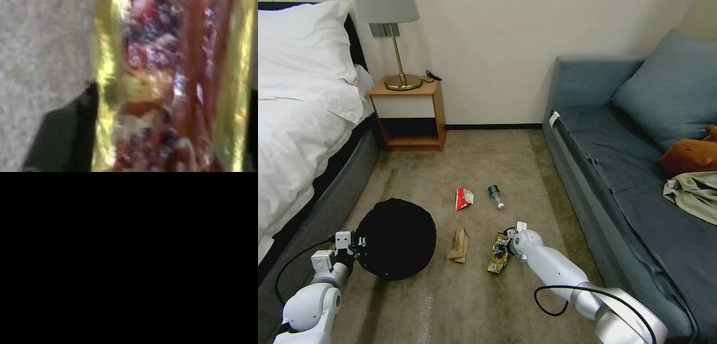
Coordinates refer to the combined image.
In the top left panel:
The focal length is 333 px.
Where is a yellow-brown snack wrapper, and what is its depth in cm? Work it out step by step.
Location: (173, 91)
Opposite edges: (98, 93), (248, 98)
Size in pixels = sqrt((248 - 98)**2 + (98 - 93)**2) = 150 px
Actual size ~ 5.3 cm
Depth = focal length * actual size / size in pixels = 333 * 5.3 / 150 = 11.8 cm
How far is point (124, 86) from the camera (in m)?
0.12
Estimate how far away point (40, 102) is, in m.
0.16
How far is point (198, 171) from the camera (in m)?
0.11
